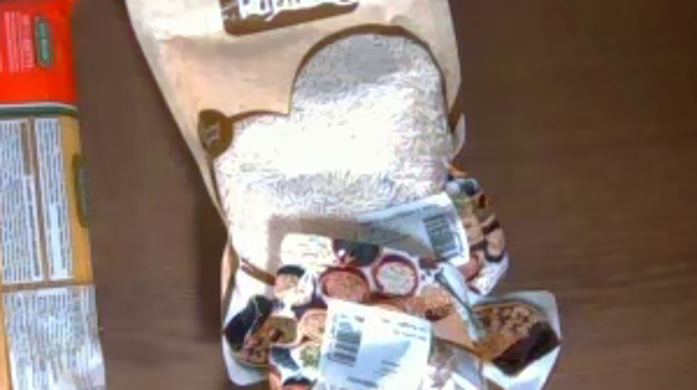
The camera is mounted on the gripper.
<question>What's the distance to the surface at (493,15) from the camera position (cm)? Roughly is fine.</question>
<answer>43 cm</answer>
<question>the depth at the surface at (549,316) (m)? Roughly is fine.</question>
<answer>0.39 m</answer>
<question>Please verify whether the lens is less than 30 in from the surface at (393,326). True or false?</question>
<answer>True</answer>
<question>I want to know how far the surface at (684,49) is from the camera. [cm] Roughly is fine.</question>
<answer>46 cm</answer>
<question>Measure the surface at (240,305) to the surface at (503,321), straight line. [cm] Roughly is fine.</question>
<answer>13 cm</answer>
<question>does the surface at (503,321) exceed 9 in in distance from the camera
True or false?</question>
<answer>True</answer>
